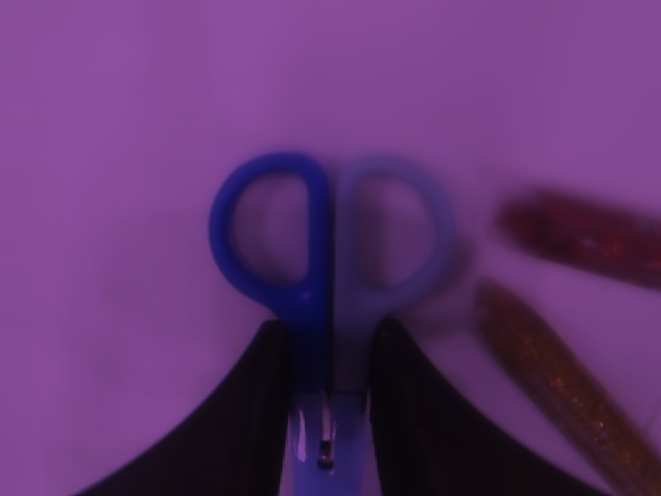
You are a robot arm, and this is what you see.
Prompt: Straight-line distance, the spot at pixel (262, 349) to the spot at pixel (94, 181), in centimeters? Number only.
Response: 5.6

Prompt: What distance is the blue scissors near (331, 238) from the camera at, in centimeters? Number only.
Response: 11.2

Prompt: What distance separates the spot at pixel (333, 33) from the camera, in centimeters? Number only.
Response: 10.4

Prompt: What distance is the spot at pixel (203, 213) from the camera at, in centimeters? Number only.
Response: 11.7

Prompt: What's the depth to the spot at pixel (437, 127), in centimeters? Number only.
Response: 10.8

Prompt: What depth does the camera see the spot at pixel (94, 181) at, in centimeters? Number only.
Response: 11.7

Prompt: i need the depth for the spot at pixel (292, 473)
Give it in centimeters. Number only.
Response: 12.6

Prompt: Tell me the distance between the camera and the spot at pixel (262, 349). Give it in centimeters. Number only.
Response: 10.1

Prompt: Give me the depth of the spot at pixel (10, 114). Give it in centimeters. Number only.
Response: 11.4

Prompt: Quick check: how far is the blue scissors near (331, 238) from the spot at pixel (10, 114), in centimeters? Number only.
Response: 7.6

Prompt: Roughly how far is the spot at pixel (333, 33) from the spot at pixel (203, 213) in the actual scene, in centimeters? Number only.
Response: 4.9

